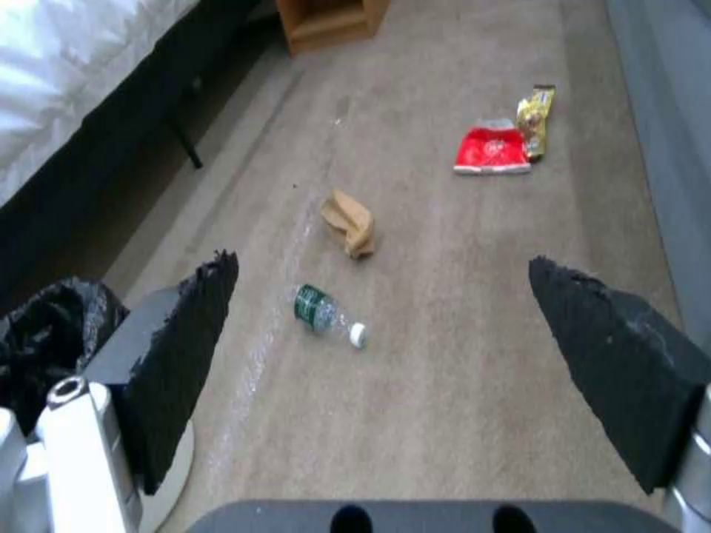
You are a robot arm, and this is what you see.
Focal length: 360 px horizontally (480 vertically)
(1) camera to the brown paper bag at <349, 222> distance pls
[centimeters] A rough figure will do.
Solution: 80cm
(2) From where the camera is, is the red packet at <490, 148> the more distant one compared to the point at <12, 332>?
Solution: Yes
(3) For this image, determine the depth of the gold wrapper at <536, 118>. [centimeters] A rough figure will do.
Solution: 88cm
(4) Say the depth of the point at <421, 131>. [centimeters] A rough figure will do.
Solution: 102cm
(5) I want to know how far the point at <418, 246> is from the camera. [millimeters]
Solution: 785mm
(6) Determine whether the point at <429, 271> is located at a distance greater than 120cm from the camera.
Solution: No
